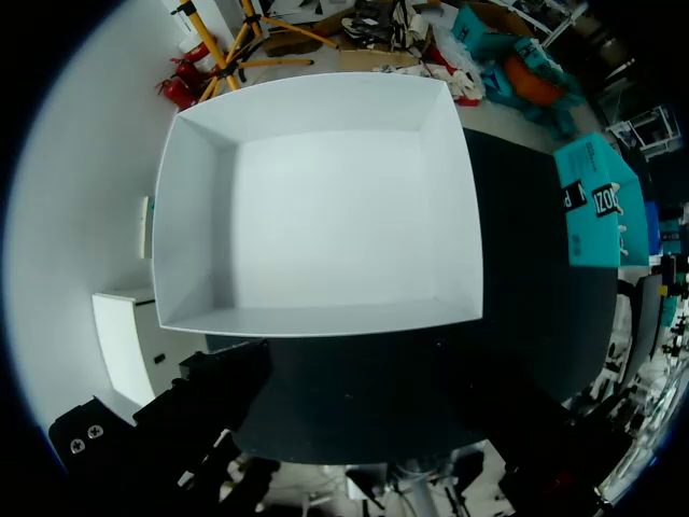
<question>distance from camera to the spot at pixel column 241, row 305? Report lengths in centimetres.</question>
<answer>About 34.2cm</answer>
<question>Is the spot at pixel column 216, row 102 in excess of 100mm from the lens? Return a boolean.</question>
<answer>True</answer>
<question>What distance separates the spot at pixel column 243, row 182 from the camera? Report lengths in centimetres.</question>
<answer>About 34.0cm</answer>
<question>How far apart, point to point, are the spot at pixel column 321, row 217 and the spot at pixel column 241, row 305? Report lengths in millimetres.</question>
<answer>About 195mm</answer>
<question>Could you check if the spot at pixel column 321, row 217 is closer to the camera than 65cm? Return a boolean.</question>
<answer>True</answer>
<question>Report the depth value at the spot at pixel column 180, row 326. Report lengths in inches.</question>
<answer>About 8.1in</answer>
